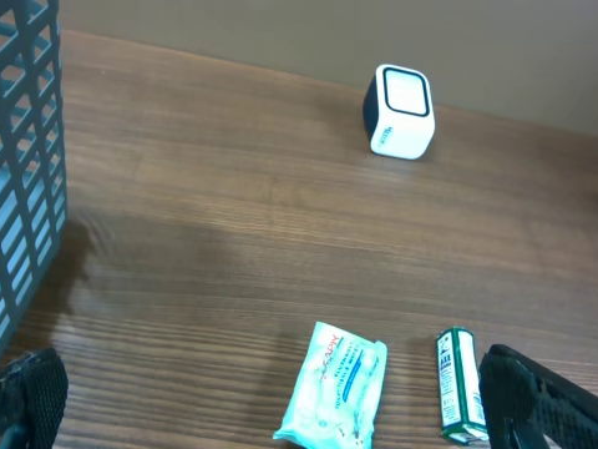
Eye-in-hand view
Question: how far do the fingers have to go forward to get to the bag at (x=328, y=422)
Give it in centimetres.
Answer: 14.0

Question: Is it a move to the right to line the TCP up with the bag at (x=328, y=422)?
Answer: Yes

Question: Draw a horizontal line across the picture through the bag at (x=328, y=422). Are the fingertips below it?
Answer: No

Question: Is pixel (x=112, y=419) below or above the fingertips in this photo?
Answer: Below

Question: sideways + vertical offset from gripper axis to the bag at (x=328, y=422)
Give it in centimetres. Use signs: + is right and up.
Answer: 4.0, -19.8

